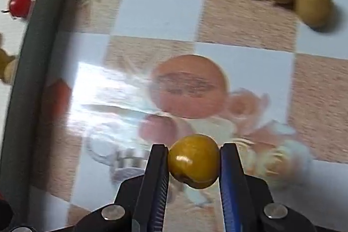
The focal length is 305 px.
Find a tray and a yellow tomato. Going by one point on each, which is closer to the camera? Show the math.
Tray: pixel (36, 47), depth ≈ 21.3 cm
Yellow tomato: pixel (193, 161), depth ≈ 11.2 cm
Compare the depths: 11.2 < 21.3
Answer: yellow tomato
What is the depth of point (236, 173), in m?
0.099
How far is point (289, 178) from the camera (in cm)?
16.1
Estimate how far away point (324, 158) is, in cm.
15.9
